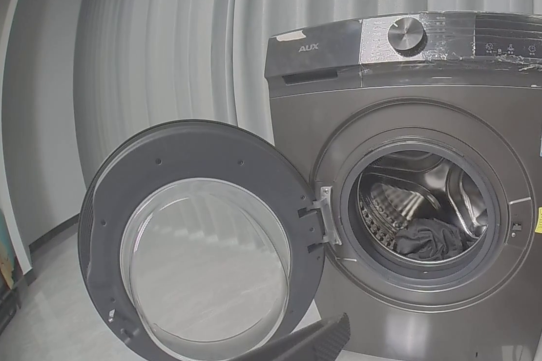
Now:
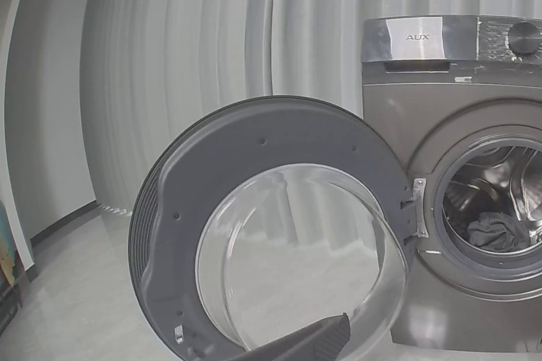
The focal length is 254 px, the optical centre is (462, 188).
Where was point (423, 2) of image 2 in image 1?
[371, 4]
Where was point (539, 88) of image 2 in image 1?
[428, 86]
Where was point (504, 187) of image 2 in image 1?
[442, 191]
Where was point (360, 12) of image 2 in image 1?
[310, 18]
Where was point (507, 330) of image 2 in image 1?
[438, 341]
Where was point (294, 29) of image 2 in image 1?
[253, 41]
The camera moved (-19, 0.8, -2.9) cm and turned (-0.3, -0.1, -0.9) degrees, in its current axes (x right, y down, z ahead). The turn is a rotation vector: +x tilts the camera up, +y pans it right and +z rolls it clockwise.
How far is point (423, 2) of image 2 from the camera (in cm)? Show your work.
In image 1: (371, 4)
Lens distortion: too large to triangulate
Estimated depth ~ 83.9 cm
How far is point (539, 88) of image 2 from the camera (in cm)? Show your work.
In image 1: (428, 86)
Lens distortion: too large to triangulate
Estimated depth ~ 42.6 cm
